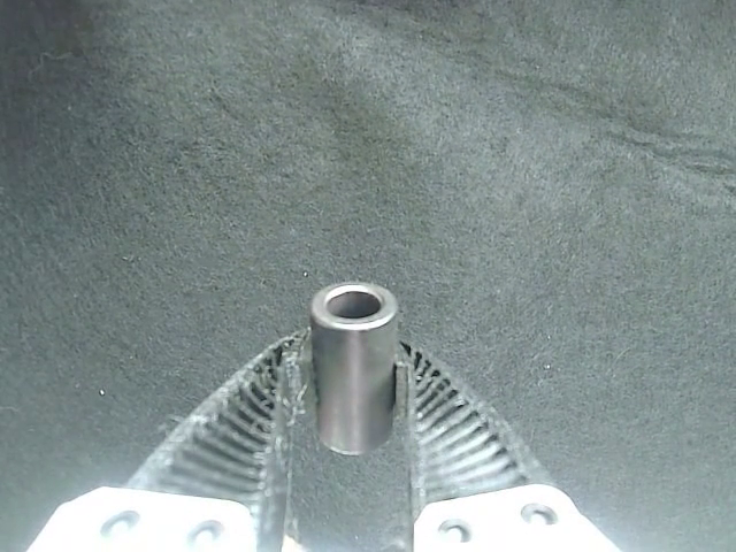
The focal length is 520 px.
**Question:** Planning a pinch grasp on the sleeve: how wide is it?
**Answer:** The sleeve: about 1.8 cm.

**Question:** What is the longest dimension of the sleeve?
**Answer:** Best guess, 4.1 cm.

